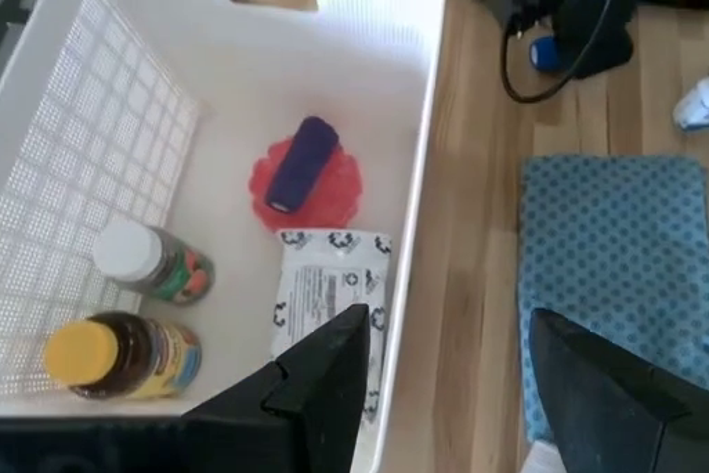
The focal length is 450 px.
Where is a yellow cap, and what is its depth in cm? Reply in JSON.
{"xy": [83, 345], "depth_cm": 33.5}
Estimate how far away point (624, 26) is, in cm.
43.5
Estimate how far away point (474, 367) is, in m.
0.47
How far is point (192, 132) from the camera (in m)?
0.52
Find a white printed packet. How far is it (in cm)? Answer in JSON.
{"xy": [335, 262], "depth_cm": 44.3}
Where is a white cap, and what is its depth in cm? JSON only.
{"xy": [129, 242], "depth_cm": 37.8}
